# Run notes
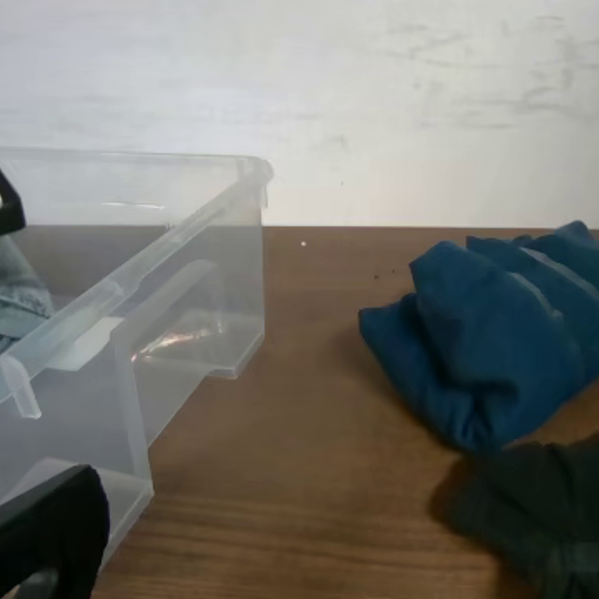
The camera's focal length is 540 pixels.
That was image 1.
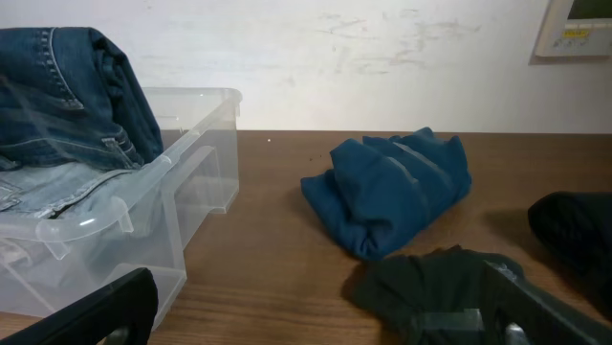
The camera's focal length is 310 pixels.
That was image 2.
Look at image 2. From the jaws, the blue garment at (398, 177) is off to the right as seen in the photo.
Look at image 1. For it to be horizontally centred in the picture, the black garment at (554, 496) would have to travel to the left.
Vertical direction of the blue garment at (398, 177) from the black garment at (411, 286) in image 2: up
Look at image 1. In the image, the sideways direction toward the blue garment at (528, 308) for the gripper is right.
